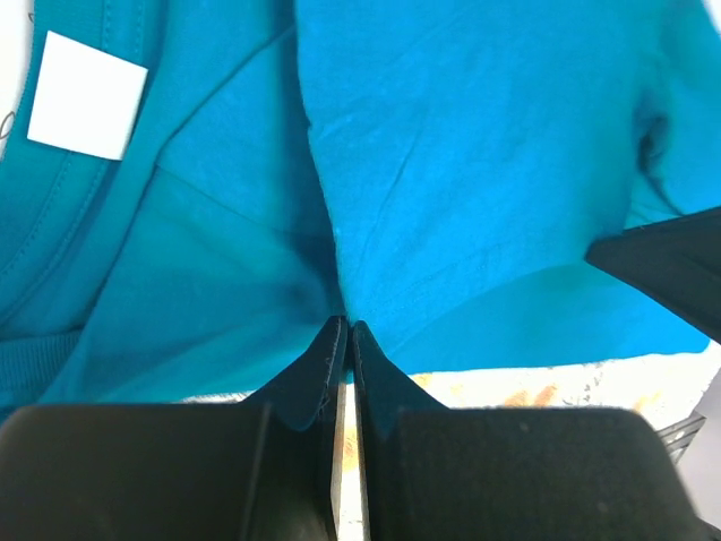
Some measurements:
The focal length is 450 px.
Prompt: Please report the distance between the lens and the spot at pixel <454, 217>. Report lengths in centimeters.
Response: The spot at pixel <454, 217> sits about 19.0 cm away.

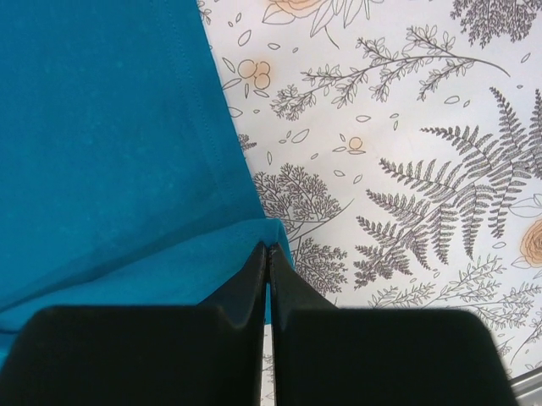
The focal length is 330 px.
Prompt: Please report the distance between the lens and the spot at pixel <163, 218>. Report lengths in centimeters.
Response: The spot at pixel <163, 218> sits about 19.3 cm away.

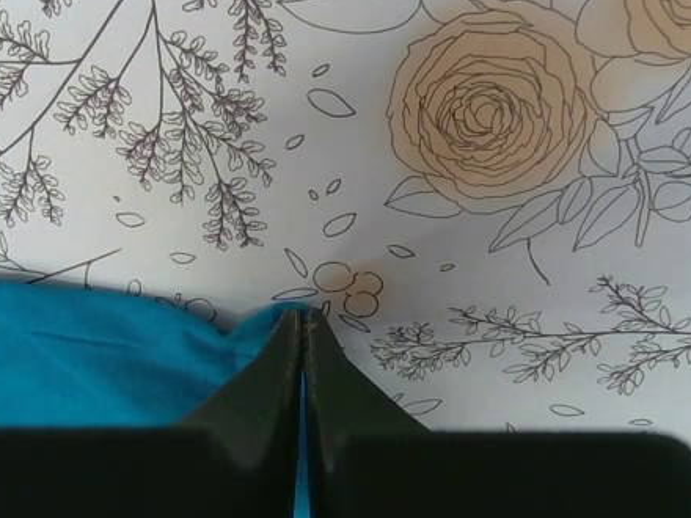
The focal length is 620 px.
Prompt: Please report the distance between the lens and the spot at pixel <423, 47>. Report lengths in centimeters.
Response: The spot at pixel <423, 47> sits about 11.5 cm away.

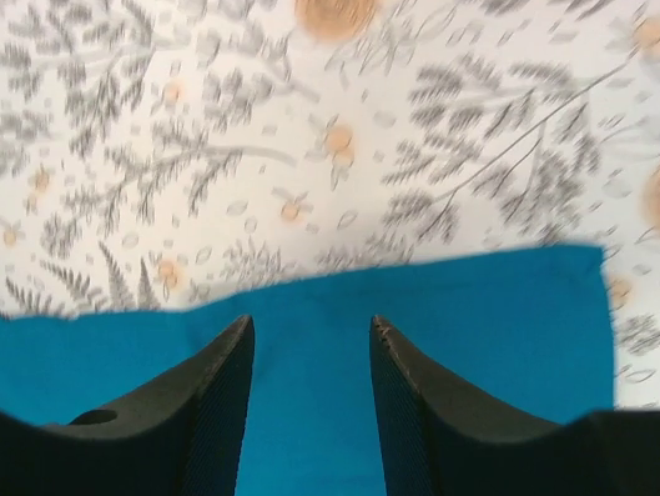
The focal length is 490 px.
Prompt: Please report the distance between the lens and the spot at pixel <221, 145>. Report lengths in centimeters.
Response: The spot at pixel <221, 145> sits about 25.3 cm away.

